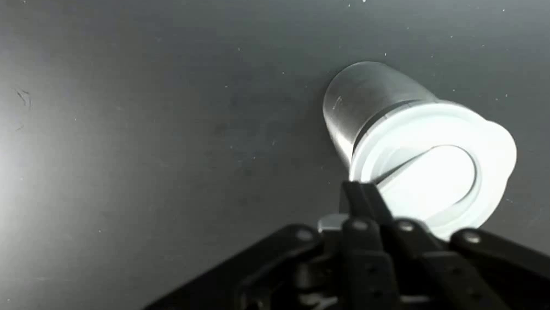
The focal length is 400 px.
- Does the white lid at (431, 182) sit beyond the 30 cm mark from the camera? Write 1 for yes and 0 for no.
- 0
